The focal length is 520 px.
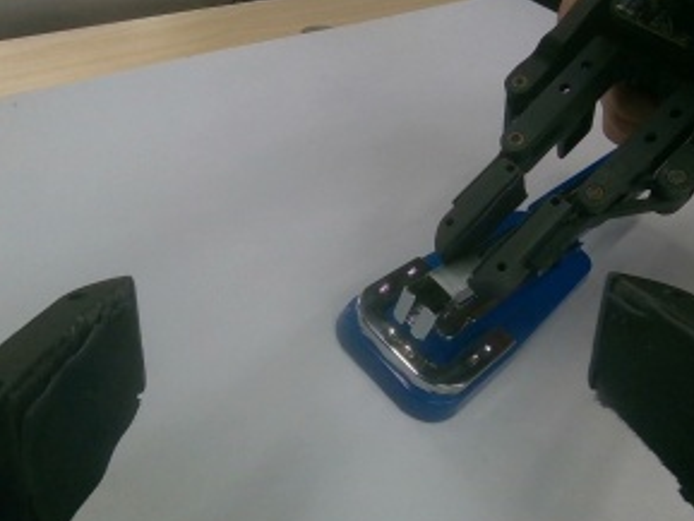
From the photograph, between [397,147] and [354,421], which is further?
[397,147]

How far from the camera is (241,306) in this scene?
0.208 meters

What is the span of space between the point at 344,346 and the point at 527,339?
0.250 feet

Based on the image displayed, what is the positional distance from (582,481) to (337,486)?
0.090 meters

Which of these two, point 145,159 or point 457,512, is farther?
point 145,159

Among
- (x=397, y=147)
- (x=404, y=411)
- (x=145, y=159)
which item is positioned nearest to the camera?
(x=404, y=411)

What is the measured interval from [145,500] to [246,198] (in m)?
0.145

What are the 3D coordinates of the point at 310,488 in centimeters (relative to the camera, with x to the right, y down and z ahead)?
(-1.2, 7.3, 16.6)

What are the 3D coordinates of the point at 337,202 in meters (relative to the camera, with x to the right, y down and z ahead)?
(-0.005, -0.029, 0.265)

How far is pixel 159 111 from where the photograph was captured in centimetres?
28.6

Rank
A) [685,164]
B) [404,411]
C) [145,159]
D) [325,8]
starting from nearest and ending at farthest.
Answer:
1. [685,164]
2. [404,411]
3. [145,159]
4. [325,8]

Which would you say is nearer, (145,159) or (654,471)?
(654,471)

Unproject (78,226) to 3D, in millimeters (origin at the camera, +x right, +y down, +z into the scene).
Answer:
(-116, -14, 217)

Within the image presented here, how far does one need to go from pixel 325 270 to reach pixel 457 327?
68mm

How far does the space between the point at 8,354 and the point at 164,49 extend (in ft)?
1.209

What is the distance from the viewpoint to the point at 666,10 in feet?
0.576

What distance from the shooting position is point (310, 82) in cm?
34.4

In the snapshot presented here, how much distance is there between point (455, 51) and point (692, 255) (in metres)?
0.238

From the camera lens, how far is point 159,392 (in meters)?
0.175

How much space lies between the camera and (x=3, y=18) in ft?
4.126

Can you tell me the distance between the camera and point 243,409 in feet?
0.586

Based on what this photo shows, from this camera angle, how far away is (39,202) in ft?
0.725

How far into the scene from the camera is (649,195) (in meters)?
0.174
